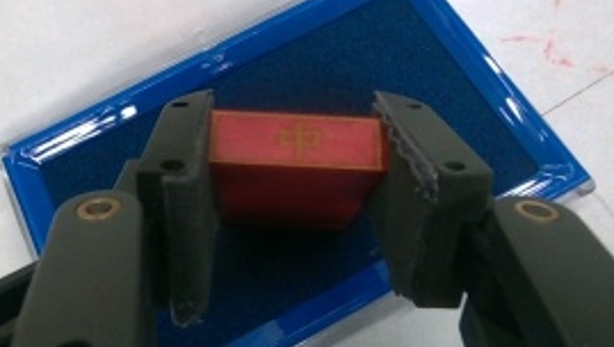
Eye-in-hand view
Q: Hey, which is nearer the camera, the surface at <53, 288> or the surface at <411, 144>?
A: The surface at <53, 288>
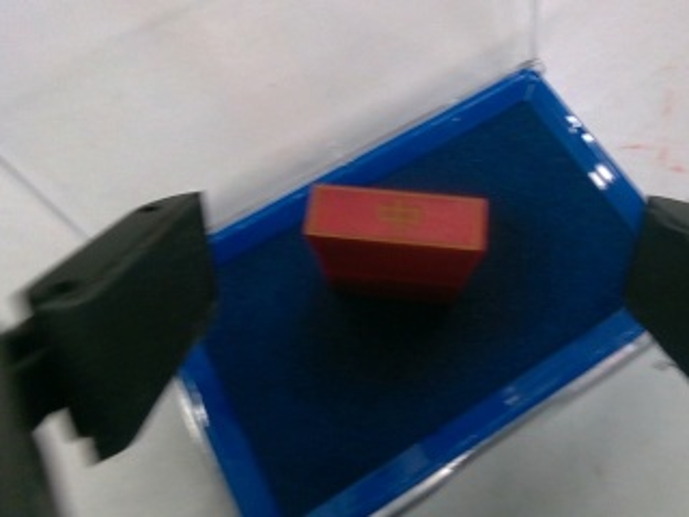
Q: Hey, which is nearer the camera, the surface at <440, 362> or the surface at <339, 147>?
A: The surface at <440, 362>
